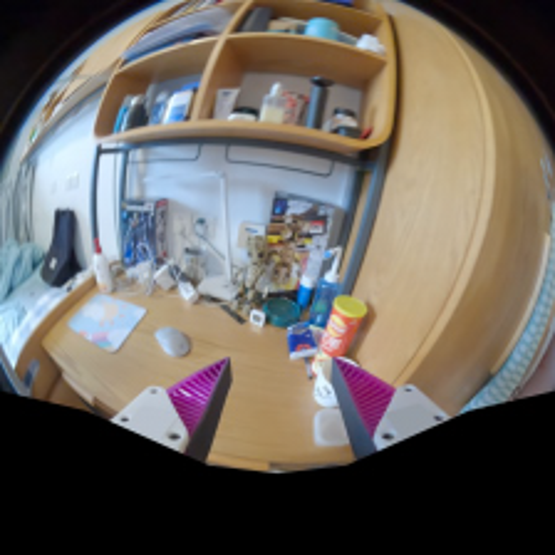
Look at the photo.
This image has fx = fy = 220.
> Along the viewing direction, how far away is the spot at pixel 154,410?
7.3 cm.
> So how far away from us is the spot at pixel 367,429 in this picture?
6.9 cm.
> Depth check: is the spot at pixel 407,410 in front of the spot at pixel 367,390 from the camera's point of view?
Yep.
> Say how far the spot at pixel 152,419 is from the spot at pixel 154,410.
0.8 cm.
